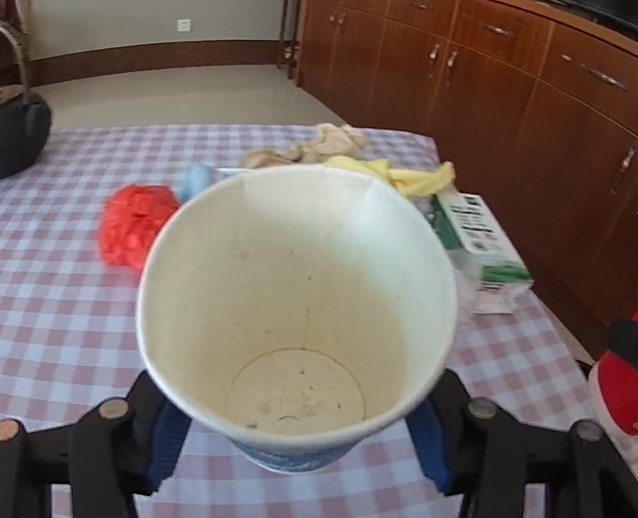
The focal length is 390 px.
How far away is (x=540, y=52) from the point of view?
80.9 cm

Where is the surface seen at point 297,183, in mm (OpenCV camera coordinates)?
(-6, -21, 107)

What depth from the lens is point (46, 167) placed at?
0.374m

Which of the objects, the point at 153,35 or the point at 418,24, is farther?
the point at 153,35

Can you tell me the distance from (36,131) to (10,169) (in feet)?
0.191

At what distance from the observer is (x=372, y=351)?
121 millimetres

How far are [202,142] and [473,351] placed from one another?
392 mm

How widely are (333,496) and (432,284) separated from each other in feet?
0.494

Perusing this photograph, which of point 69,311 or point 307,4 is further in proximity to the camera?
point 307,4

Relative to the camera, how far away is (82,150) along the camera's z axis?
16.30 inches

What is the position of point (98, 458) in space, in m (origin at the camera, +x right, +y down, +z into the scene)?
(-0.043, 0.041, 0.061)

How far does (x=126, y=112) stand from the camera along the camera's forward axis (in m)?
1.627

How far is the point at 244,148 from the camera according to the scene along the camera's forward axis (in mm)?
461

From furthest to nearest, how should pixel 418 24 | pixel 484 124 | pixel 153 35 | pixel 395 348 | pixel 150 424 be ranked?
1. pixel 153 35
2. pixel 418 24
3. pixel 484 124
4. pixel 395 348
5. pixel 150 424

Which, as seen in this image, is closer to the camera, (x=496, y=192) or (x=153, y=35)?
(x=496, y=192)

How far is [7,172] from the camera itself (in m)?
0.339

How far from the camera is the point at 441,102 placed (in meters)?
1.203

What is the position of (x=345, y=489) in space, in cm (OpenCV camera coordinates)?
(1.6, 12.5, 18.2)

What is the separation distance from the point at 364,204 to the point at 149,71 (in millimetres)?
2660

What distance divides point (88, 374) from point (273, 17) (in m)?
2.697

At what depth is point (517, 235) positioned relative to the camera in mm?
1053

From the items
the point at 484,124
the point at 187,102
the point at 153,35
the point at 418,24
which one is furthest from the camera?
the point at 153,35

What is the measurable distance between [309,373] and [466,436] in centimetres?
7.1
